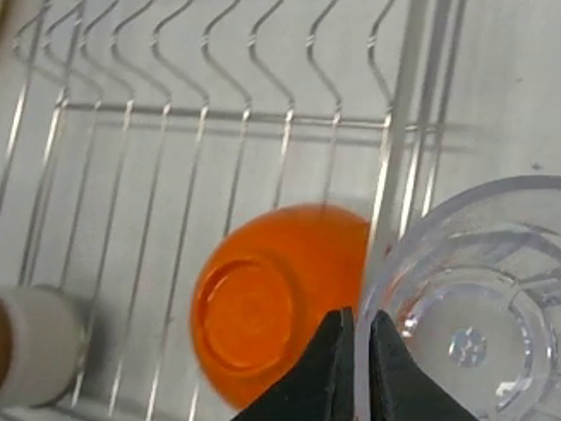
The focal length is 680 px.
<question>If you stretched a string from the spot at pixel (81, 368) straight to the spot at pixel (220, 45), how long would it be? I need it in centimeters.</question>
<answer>approx 22.1 cm</answer>
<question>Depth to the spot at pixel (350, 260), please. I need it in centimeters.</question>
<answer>Somewhere near 29.7 cm.</answer>
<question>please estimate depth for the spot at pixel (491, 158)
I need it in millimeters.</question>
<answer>331 mm, roughly.</answer>
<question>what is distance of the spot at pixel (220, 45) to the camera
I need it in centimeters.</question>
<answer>The depth is 44.0 cm.</answer>
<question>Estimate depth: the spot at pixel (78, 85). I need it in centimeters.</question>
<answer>Roughly 50.7 cm.</answer>
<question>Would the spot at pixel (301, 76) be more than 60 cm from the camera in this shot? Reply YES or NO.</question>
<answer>NO</answer>
